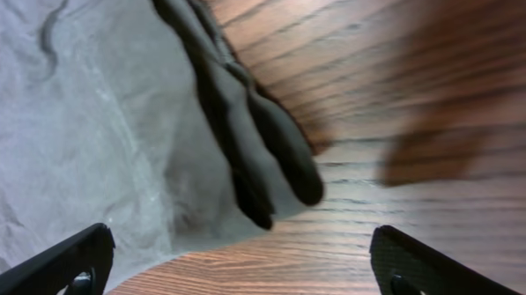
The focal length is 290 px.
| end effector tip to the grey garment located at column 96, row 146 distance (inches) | 4.5 |
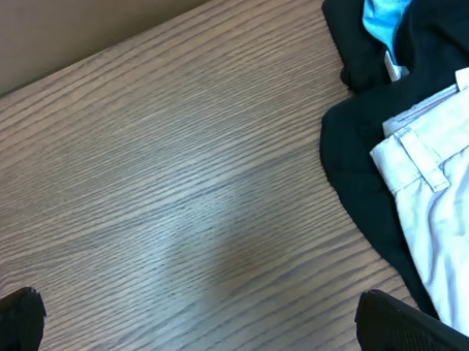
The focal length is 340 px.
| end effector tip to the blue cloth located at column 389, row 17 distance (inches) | 11.8 |
